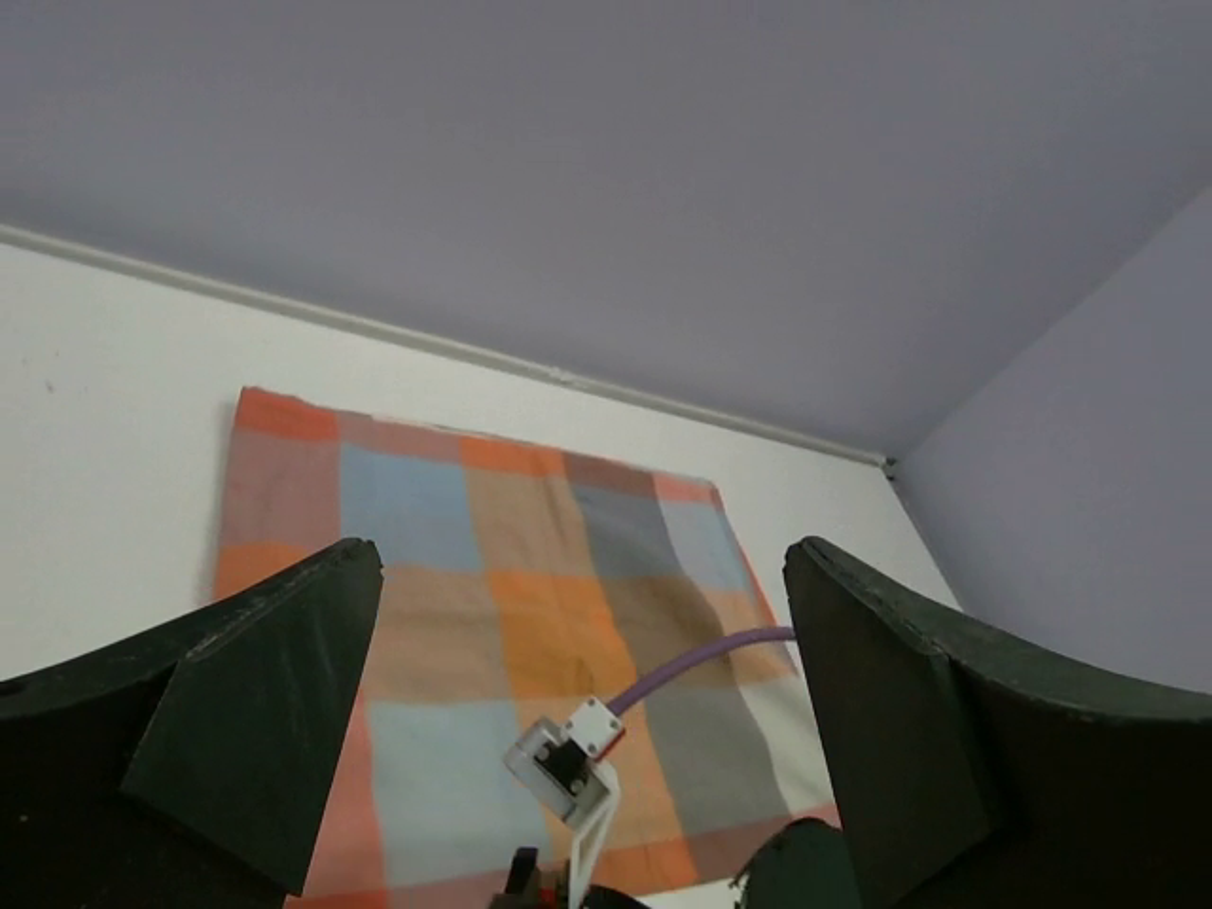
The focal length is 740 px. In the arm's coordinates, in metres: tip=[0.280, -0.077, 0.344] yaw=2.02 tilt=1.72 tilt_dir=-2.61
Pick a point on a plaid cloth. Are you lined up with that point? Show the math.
Plaid cloth: at (553, 572)
Spot straight below the gripper: below the picture
Offset right in the picture ≈ 0.127 m
Offset up in the picture ≈ 0.285 m
Picture right, in the arm's axes = (cos(yaw), sin(yaw)) = (cos(2.02), sin(2.02)) = (-0.434, 0.901)
Picture up, in the arm's axes = (-sin(yaw), cos(yaw)) = (-0.901, -0.434)
Move = offset right × picture right + offset up × picture up = 0.127 × (-0.434, 0.901) + 0.285 × (-0.901, -0.434) = (-0.312, -0.009) m
Goal = tip + move = (0.280, -0.077) + (-0.312, -0.009) = (-0.032, -0.086) m
Length of the move = √((-0.312)² + (-0.009)²) = 0.312 m
Lined up (within 0.02 m)? 0.312 ≥ 0.02, so no
